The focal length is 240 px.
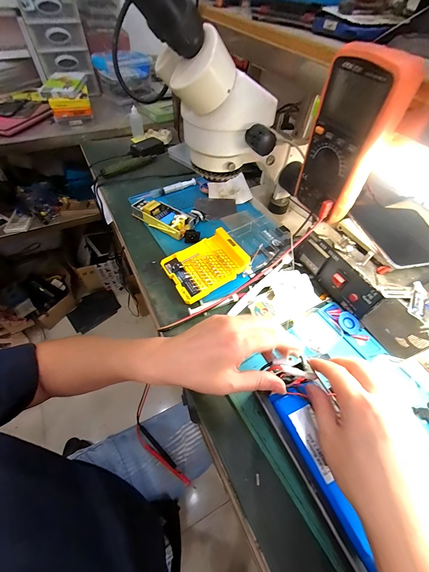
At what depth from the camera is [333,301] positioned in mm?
429

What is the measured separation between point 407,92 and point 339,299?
286mm

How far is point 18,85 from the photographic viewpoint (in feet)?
2.62

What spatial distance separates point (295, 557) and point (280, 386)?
176 millimetres

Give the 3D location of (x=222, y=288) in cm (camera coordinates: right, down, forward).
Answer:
(1.5, 0.5, 43.4)

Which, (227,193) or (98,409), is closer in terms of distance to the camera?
(227,193)

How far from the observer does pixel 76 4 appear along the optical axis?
67.8 centimetres

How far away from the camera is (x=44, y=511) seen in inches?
8.99

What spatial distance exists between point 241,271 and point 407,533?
1.128ft

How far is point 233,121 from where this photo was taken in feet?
1.04

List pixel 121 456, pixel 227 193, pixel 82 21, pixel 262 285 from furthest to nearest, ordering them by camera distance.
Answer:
pixel 82 21
pixel 227 193
pixel 121 456
pixel 262 285

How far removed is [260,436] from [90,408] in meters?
0.89

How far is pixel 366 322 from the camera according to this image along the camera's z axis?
396mm

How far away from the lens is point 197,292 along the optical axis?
0.41 m

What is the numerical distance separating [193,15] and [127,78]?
0.75 m

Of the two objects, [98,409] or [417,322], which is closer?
[417,322]

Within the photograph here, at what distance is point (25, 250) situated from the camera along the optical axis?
1323 mm

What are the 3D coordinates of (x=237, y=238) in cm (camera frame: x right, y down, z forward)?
(4.9, -10.0, 51.1)

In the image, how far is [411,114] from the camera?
0.25 meters

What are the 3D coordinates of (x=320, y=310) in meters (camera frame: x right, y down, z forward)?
(0.181, 0.042, 0.416)

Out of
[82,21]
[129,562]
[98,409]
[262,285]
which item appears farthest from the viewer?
[98,409]

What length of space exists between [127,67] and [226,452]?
1070 millimetres
